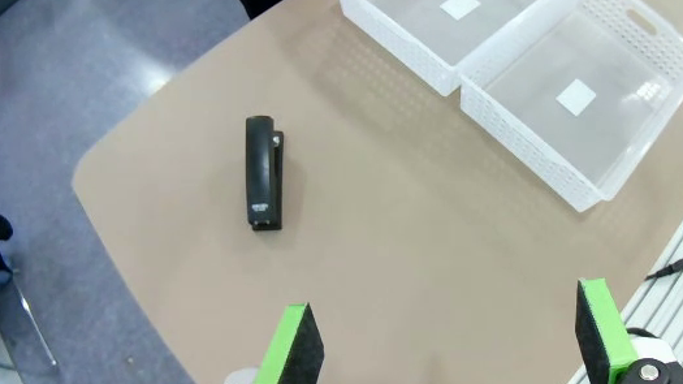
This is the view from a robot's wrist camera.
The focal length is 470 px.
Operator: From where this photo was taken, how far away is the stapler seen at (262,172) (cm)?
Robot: 47.1
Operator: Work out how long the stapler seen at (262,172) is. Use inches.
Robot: 4.7
